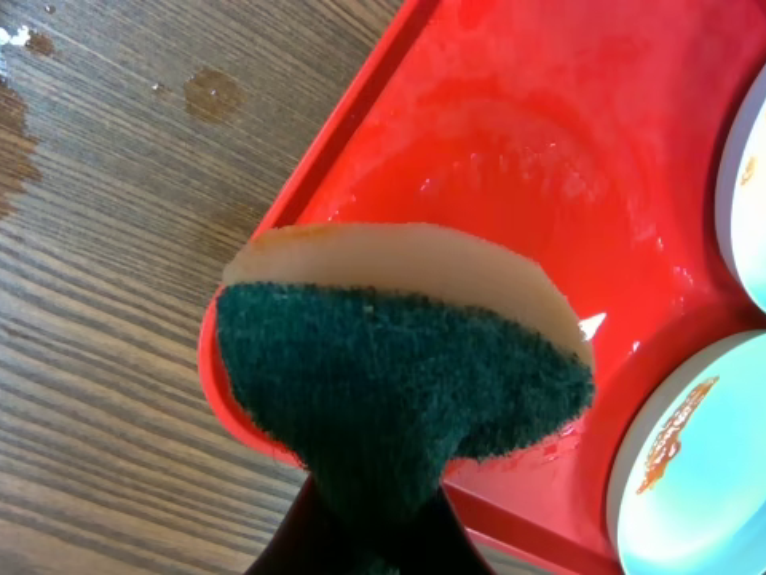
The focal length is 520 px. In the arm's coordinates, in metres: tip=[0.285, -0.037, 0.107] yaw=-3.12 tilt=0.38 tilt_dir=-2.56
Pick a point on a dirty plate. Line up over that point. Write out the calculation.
Dirty plate: pixel (734, 448)
Where the gripper would land: (276, 298)
Error right in the image: about 0.283 m
Error up in the image: about -0.121 m
Image right, in the arm's axes = (cos(yaw), sin(yaw)) = (cos(-3.12), sin(-3.12)) = (-1.000, -0.022)
Image up, in the arm's axes = (-sin(yaw), cos(yaw)) = (0.022, -1.000)
Move = error right * image right + error up * image up = 0.283 * (-1.000, -0.022) + (-0.121) * (0.022, -1.000) = (-0.286, 0.115) m
New position = tip + move = (0.285, -0.037) + (-0.286, 0.115) = (-0.001, 0.078) m
Distance to move = sqrt((-0.286)^2 + 0.115^2) = 0.308 m
Lined up to begin with (within 0.02 m)? 0.308 >= 0.02, so no
